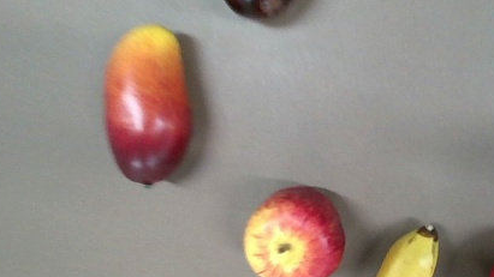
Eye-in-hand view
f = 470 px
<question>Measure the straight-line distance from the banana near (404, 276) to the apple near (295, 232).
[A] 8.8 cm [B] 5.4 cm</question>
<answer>A</answer>
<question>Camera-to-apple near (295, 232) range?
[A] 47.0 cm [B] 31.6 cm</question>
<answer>B</answer>
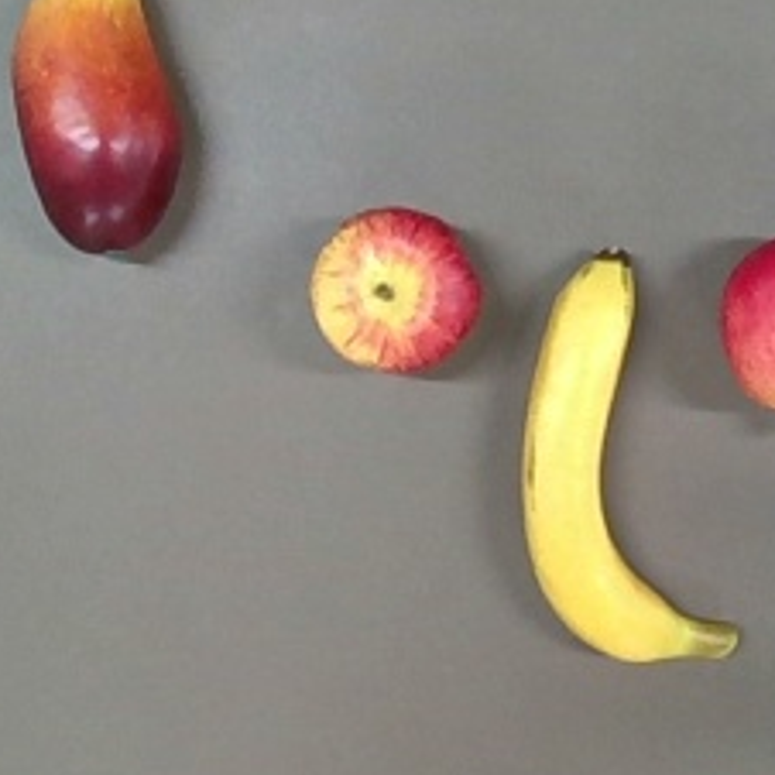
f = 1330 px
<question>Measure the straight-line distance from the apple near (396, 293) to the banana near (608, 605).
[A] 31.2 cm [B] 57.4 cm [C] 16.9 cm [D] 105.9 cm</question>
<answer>C</answer>
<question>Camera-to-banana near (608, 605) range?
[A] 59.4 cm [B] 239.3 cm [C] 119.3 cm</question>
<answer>A</answer>
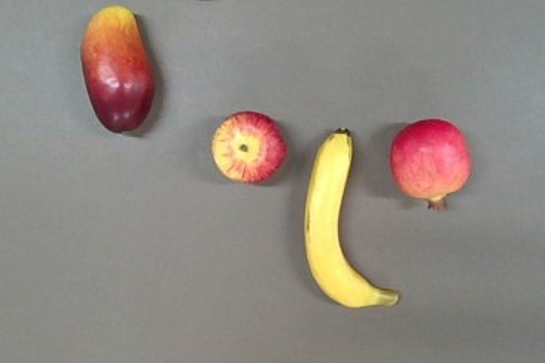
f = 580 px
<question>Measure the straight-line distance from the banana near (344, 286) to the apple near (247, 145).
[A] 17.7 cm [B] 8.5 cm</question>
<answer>A</answer>
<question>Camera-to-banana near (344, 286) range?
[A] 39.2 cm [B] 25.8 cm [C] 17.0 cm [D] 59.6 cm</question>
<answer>D</answer>
